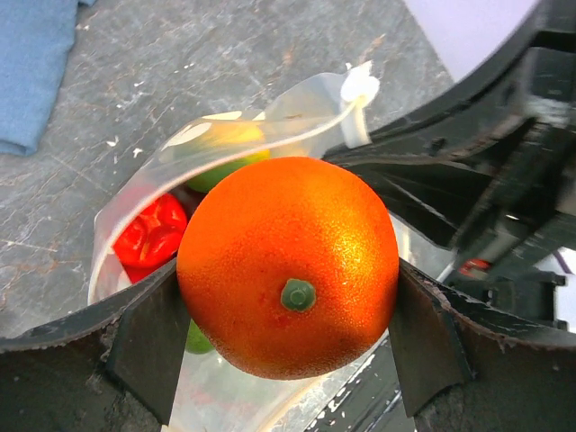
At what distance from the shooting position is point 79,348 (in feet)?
0.208

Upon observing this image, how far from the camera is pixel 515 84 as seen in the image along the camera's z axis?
0.329ft

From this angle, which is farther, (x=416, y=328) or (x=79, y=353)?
(x=416, y=328)

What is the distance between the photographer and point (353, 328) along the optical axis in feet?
0.335

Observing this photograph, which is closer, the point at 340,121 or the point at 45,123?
the point at 340,121

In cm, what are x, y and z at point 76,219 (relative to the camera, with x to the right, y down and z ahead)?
(-20.6, 0.4, 33.0)

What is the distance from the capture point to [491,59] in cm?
12.3

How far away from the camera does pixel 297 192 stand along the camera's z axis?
0.103m

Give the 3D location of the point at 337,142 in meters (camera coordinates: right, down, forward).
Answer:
(0.023, -0.038, 0.182)

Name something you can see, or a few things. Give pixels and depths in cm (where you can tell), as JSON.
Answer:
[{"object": "red fruit", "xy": [149, 236], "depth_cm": 25.8}, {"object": "orange toy fruit", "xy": [288, 266], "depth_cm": 9.9}, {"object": "zip-top bag", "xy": [270, 126]}]

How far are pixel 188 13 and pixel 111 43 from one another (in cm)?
9.9

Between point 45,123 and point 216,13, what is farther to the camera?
point 216,13

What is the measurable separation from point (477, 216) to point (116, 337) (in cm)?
13.3

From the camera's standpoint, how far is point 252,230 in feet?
0.328

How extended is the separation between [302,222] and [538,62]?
0.254 feet

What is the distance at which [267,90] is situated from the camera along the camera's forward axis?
0.439m

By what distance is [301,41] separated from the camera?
0.473 meters

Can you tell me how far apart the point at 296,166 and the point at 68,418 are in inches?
3.19
